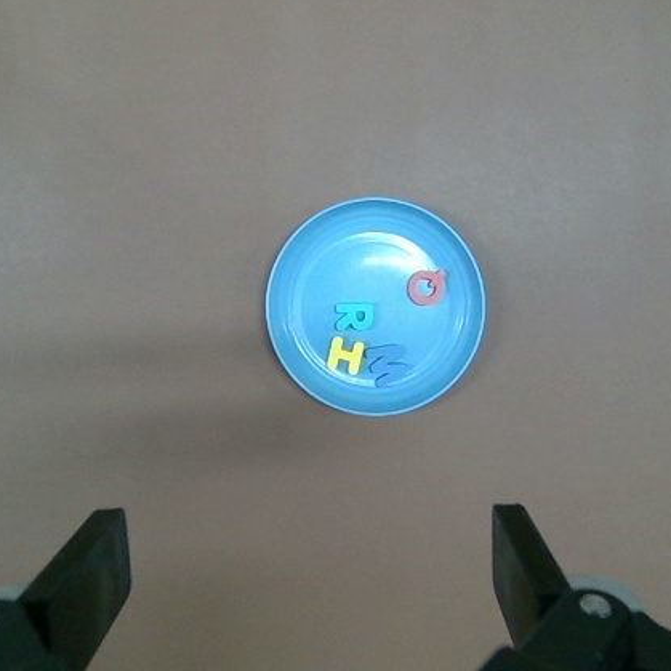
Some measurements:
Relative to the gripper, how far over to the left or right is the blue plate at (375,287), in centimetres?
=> right 3.6
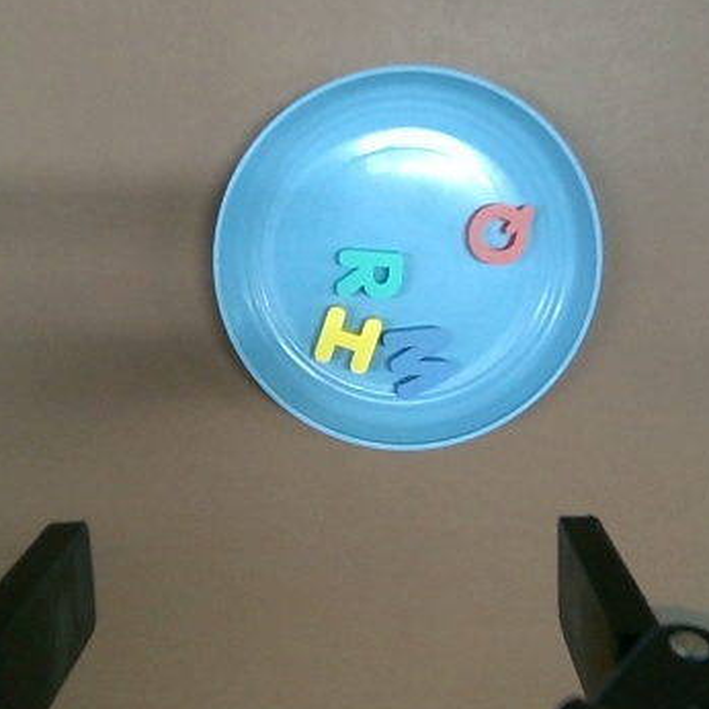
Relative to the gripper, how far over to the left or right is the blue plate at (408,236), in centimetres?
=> right 2.9
